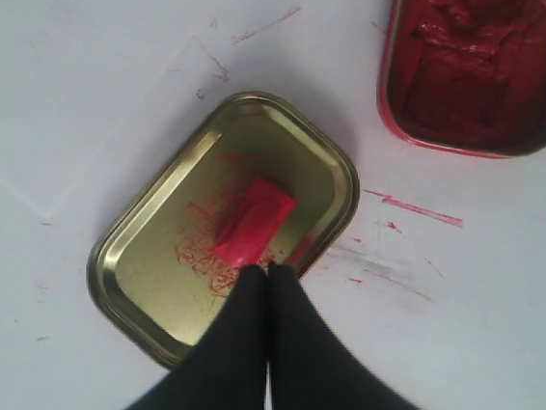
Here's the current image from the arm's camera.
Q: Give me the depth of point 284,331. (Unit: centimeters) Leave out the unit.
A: 8.7
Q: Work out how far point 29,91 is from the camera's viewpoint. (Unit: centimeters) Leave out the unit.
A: 23.2
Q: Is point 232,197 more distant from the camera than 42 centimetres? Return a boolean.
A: False
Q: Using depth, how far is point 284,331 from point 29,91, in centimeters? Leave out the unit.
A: 20.6
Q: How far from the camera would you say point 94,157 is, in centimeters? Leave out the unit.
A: 23.4
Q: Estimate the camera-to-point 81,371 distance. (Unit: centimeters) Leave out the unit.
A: 24.4
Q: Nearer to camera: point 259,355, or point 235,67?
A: point 259,355
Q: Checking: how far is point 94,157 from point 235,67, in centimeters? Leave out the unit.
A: 8.4
